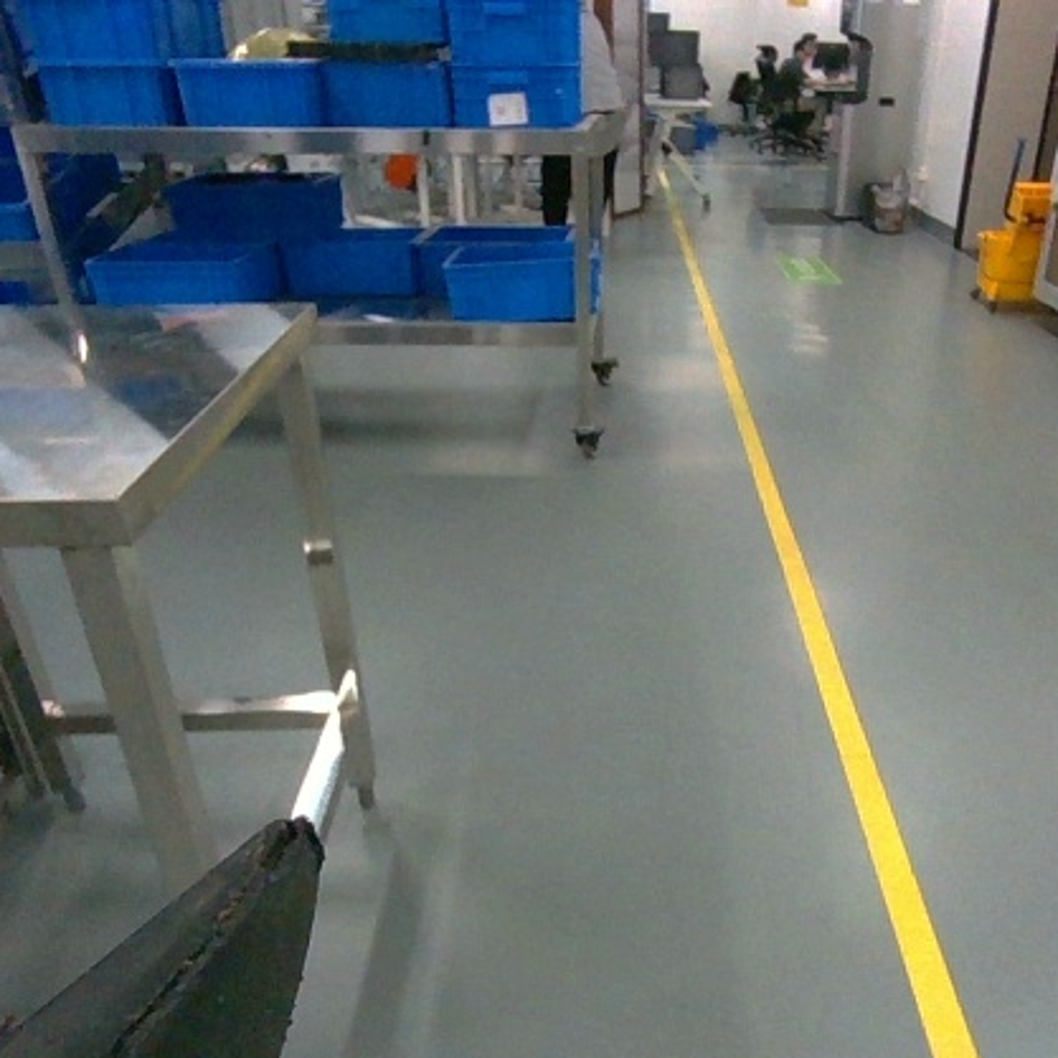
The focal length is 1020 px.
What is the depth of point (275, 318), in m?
1.21
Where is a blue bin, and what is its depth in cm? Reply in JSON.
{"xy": [290, 90], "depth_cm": 263.8}
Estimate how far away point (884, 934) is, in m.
1.42
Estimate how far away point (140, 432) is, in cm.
86.0
